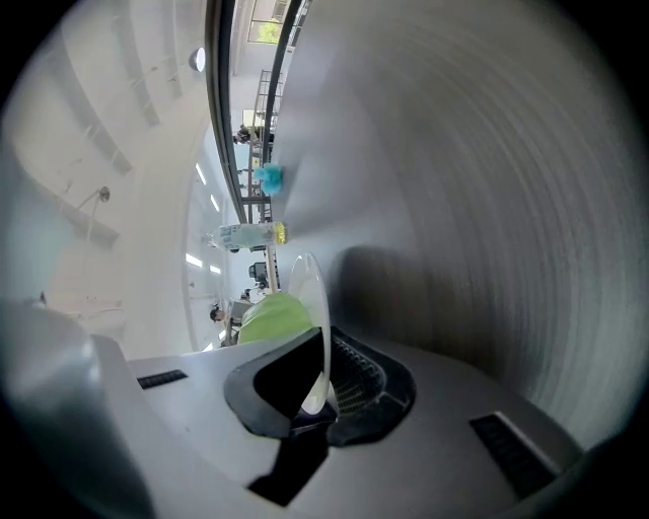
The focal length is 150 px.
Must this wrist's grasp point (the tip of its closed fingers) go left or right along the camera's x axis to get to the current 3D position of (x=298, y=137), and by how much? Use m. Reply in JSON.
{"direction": "left", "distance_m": 0.035}

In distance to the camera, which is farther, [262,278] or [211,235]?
[262,278]

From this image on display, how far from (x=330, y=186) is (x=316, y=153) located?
0.056 m

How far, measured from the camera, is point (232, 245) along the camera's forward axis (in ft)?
1.030

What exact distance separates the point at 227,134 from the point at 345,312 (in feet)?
2.535

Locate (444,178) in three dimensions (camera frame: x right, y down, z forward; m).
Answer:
(0.046, -0.029, 0.046)

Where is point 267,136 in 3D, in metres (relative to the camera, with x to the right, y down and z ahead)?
(-0.261, -0.542, 0.570)

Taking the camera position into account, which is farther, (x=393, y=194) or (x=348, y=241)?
(x=348, y=241)

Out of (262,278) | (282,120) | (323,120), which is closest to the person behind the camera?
(323,120)

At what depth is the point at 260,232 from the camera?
330 millimetres

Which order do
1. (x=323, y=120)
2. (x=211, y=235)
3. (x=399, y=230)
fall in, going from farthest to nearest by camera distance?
(x=211, y=235) > (x=323, y=120) > (x=399, y=230)

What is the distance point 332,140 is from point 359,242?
9.9cm

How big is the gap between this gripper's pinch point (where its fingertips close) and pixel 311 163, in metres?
0.177

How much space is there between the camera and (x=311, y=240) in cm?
19.5

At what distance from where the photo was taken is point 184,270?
214.6 cm

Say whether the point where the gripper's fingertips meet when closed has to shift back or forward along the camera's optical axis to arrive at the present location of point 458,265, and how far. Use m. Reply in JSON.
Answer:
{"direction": "back", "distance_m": 0.061}

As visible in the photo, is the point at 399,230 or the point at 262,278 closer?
the point at 399,230

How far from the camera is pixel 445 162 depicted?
0.044m

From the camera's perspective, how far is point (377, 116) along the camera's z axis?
69 millimetres

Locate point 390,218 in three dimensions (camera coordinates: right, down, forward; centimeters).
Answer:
(3.5, -1.9, 7.5)

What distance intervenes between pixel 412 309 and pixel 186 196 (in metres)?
3.754

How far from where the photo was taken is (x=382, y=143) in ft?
0.233

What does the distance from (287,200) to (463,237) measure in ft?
1.058

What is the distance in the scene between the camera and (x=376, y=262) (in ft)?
0.292

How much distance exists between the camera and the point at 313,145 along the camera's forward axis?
0.523 feet

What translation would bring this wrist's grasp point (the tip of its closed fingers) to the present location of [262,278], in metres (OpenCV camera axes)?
(-1.448, 0.484, 3.291)

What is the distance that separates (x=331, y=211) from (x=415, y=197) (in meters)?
0.086
